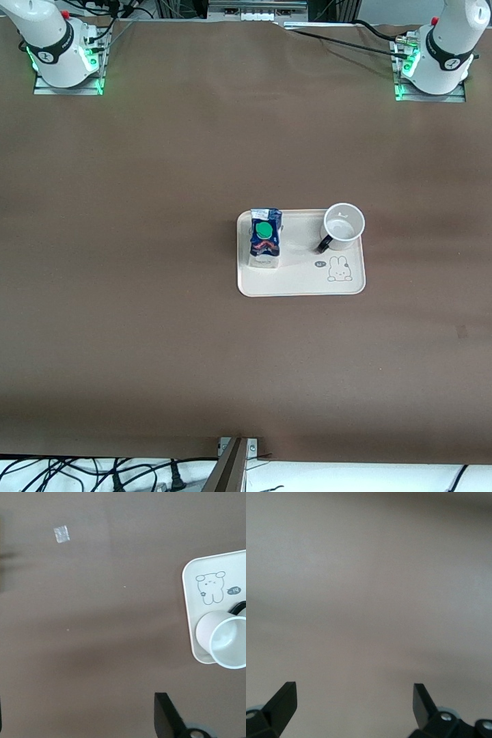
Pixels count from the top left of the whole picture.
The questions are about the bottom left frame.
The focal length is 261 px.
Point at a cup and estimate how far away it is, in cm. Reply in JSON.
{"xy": [236, 642], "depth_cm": 53.6}
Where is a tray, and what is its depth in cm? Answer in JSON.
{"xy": [195, 582], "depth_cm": 52.4}
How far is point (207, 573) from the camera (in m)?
0.522
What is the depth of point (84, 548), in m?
0.516
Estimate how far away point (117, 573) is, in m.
0.523
